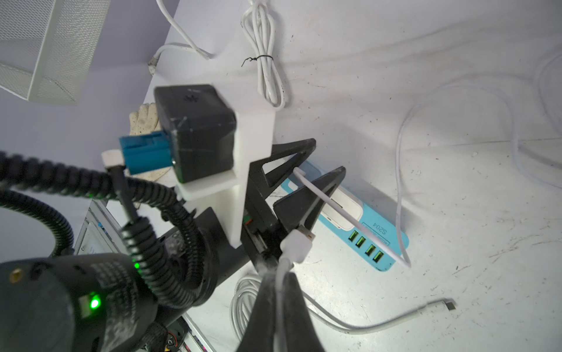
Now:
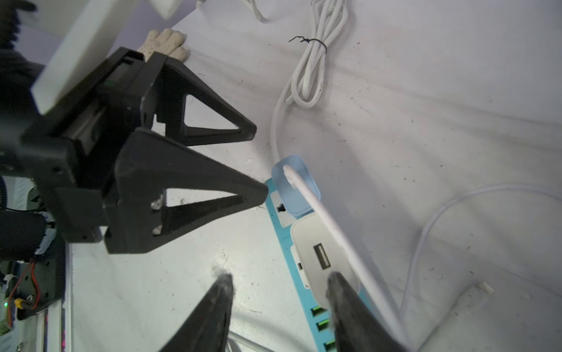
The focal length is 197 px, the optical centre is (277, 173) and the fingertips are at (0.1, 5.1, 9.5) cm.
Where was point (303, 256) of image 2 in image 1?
[327, 212]
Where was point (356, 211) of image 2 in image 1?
[349, 162]
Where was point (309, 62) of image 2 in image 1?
[265, 77]
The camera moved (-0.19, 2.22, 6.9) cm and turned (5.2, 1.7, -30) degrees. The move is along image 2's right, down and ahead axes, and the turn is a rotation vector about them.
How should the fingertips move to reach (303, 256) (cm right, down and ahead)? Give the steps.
Same point in image 1: (327, 212)
Lens distortion: small, but non-square pixels can throw off triangulation
Depth ≈ 12.8 cm
Right of the camera ≈ 1.7 cm
Down from the camera ≈ 5.0 cm
Offset = (right, down, depth) - fingertips = (1.7, 5.0, 12.8) - (0.1, 5.1, 9.5) = (1.6, -0.1, 3.3) cm
Between the fingers? no
